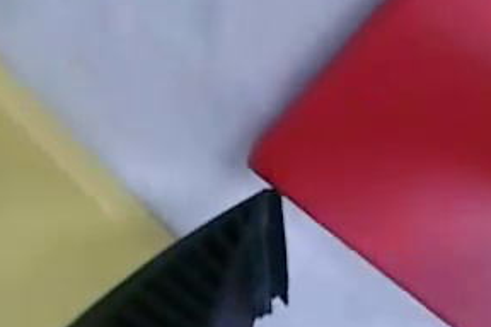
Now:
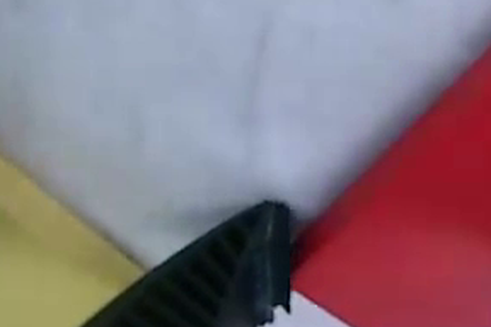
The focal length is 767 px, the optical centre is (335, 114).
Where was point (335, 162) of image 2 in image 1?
[291, 58]
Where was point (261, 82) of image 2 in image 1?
out of view
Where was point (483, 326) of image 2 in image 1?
[425, 224]
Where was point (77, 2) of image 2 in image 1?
out of view
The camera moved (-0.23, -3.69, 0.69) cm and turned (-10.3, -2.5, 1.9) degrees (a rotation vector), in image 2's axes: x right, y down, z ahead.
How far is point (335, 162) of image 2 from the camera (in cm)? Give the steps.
In image 1: (291, 58)
Lens distortion: small
With the camera's turn undone = (291, 58) rotated by (10.3, 2.5, -1.9) degrees = (320, -83)
Shift in y = -83 − 162 = -245 px
Pixels from centre = -83 − 114 = -197 px
Depth = (focal length × move down − pixels from centre × move ahead) ÷ shift = (767 × (-3.69) − (-197) × 0.69) ÷ (-245) = (-2830.23 − (-135.93)) ÷ (-245) = -2694.3 ÷ (-245) = 11.0 cm
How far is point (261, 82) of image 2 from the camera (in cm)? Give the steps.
In image 1: out of view, so can't triangulate
Estimated depth ≈ 10.4 cm
